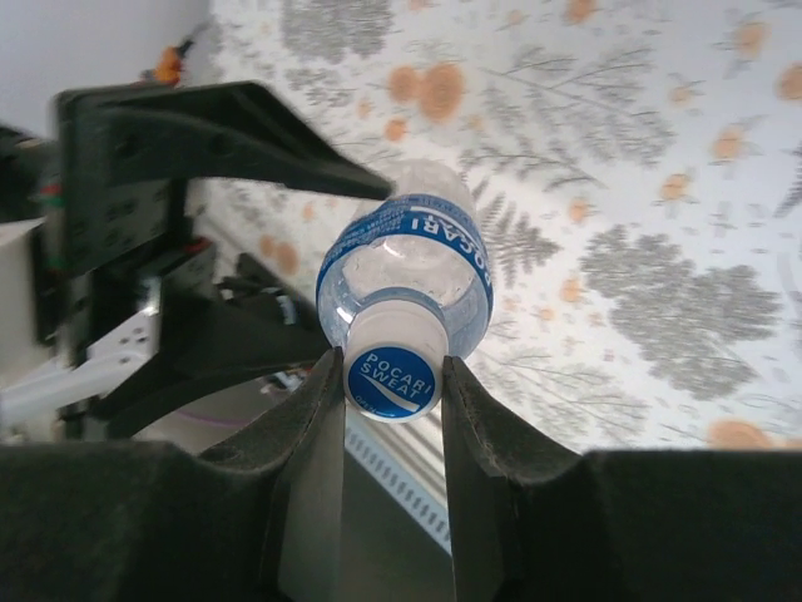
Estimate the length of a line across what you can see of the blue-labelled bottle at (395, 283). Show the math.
True size: about 6.1 cm
Endpoints: (336, 242), (479, 340)
Size in pixels = sqrt((479 - 336)^2 + (340 - 242)^2) = 173 px
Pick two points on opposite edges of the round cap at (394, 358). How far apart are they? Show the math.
True size: about 3.4 cm
Endpoints: (384, 420), (404, 301)
Size in pixels = sqrt((404 - 384)^2 + (420 - 301)^2) = 121 px
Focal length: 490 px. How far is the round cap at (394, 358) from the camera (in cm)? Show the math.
Distance = focal length * true size / size in pixels = 490 * 3.4 / 121 = 13.8 cm
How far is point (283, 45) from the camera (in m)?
0.52
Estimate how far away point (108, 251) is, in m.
0.18
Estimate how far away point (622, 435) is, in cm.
35.6
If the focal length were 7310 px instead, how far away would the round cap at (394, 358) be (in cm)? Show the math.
Distance = focal length * true size / size in pixels = 7310 * 3.4 / 121 = 205.4 cm
